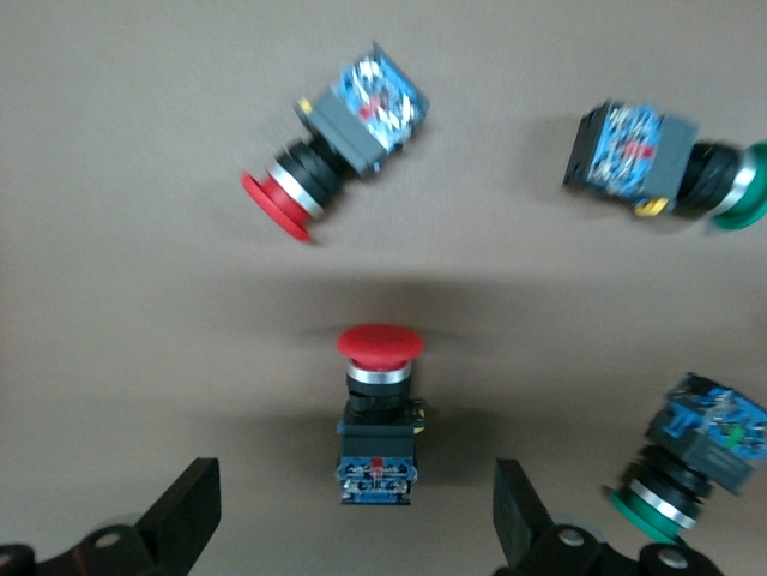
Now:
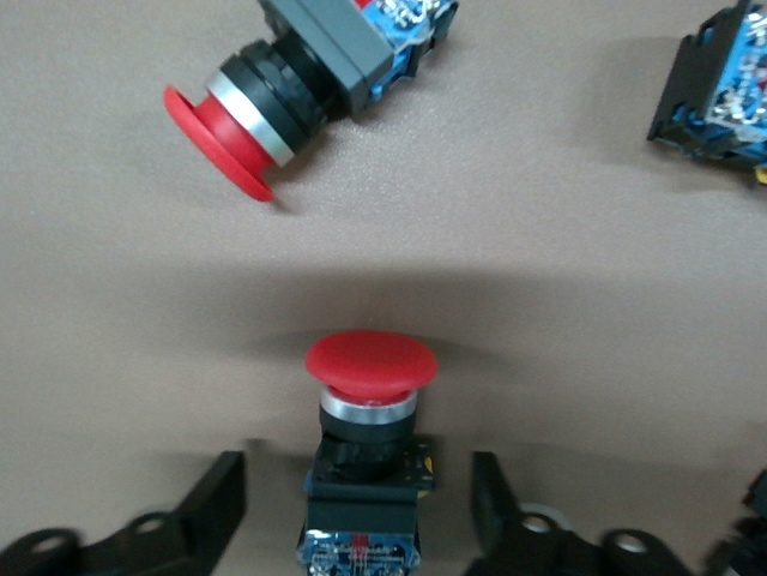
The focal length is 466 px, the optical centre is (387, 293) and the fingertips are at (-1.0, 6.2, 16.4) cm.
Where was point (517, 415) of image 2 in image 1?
[483, 378]
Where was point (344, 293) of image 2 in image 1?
[359, 298]
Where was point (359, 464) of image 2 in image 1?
[374, 411]
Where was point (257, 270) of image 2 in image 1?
[298, 284]
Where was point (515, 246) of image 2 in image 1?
[476, 261]
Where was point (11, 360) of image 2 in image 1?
[128, 353]
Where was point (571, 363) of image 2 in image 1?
[519, 341]
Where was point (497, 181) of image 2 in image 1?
[461, 218]
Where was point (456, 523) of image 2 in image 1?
[444, 457]
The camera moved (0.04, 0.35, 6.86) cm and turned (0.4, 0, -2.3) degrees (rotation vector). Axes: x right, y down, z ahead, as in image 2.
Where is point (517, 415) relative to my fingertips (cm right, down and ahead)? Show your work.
Match in image 1: (483, 378)
Lens distortion: small
Corrected for the turn = (483, 378) rotated by (-0.4, 0, 2.3) degrees = (480, 385)
Parallax in x = 480 − 517 = -37 px
Pixels from centre = 480 − 387 = 93 px
Depth = (focal length × move right − pixels from centre × move ahead) / parallax = (466 × 0.04 − 93 × 6.86) / (-37) = (18.64 − 637.98) / (-37) = -619.34 / (-37) = 16.7 cm
Right of the camera = (x − centre x) × depth / focal length = (517 − 387) × 16.7 / 466 = 4.7 cm
Down from the camera = (y − centre y) × depth / focal length = (415 − 293) × 16.7 / 466 = 4.4 cm
Offset = (right, down, depth) − fingertips = (4.7, 4.4, 16.7) − (-1.0, 6.2, 16.4) = (5.7, -1.8, 0.3) cm
Between the fingers? no
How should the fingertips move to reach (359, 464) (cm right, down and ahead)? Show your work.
Match in image 1: (374, 411)
Lens distortion: small
Corrected for the turn = (374, 411) rotated by (-0.4, 0, 2.3) degrees = (369, 414)
Parallax in y = 414 − 464 = -50 px
Pixels from centre = 414 − 293 = 121 px
Depth = (focal length × move down − pixels from centre × move ahead) / parallax = (466 × 0.35 − 121 × 6.86) / (-50) = (163.1 − 830.06) / (-50) = -666.96 / (-50) = 13.3 cm
Right of the camera = (x − centre x) × depth / focal length = (359 − 387) × 13.3 / 466 = -0.8 cm
Down from the camera = (y − centre y) × depth / focal length = (464 − 293) × 13.3 / 466 = 4.9 cm
Offset = (right, down, depth) − fingertips = (-0.8, 4.9, 13.3) − (-1.0, 6.2, 16.4) = (0.2, -1.3, -3.1) cm
Between the fingers? maybe
